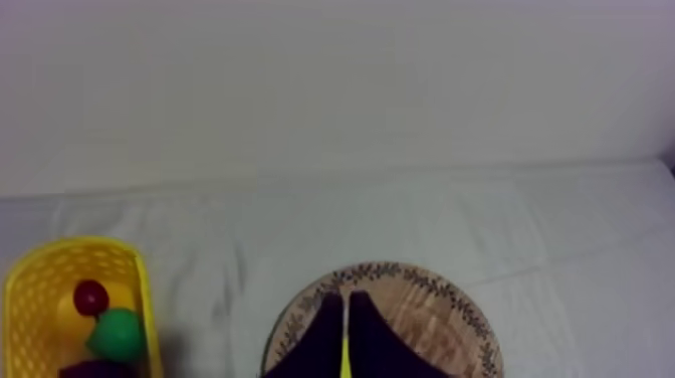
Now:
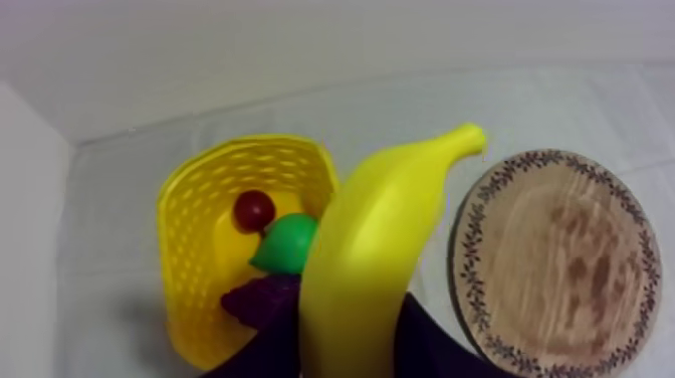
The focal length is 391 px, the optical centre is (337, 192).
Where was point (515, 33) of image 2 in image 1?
[367, 140]
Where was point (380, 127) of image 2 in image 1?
[216, 228]
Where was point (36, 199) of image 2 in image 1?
out of view
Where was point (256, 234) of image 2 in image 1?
[92, 318]
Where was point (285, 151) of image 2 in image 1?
[114, 252]
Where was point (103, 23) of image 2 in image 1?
out of view
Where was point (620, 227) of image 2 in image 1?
[458, 340]
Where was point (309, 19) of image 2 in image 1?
[154, 121]
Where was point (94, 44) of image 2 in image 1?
out of view
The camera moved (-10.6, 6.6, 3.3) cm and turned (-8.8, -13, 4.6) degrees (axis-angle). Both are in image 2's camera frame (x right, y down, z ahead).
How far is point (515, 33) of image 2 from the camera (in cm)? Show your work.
In image 1: (367, 140)
Lens distortion: too large to triangulate
Depth ≈ 50.5 cm
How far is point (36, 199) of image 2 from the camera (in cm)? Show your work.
In image 1: out of view, so can't triangulate
Depth ≈ 44.8 cm
